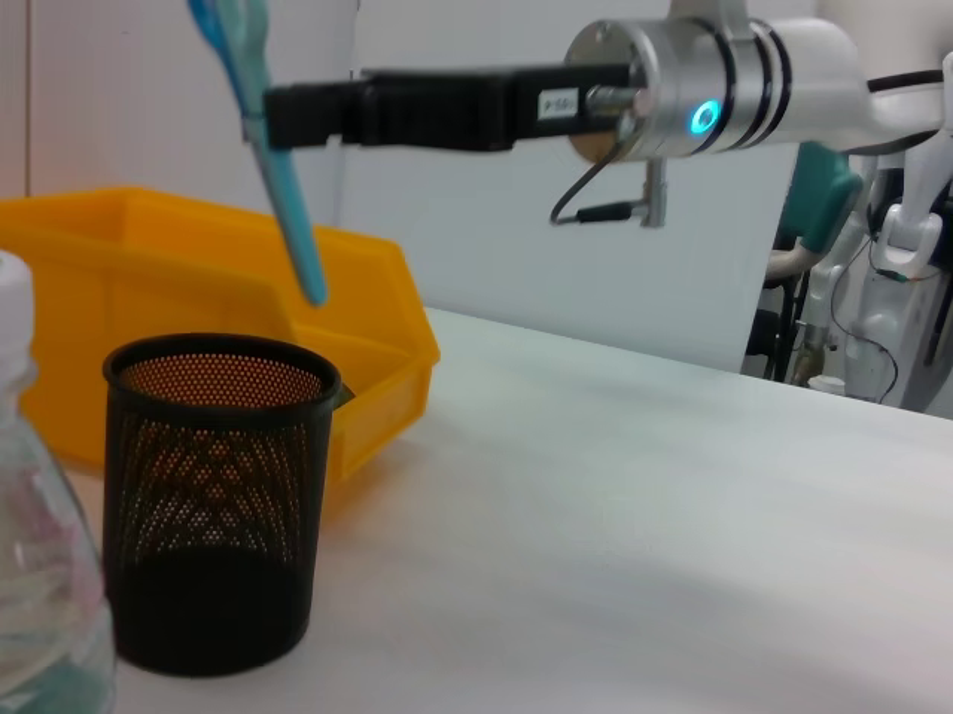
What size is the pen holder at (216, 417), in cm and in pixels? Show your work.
True span ≈ 12.9 cm
Edges: (220, 674), (222, 335)
Span in pixels = sqrt((222 - 220)^2 + (674 - 335)^2) = 339 px
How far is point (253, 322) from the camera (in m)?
0.403
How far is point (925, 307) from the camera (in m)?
1.810
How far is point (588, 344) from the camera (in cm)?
81.3
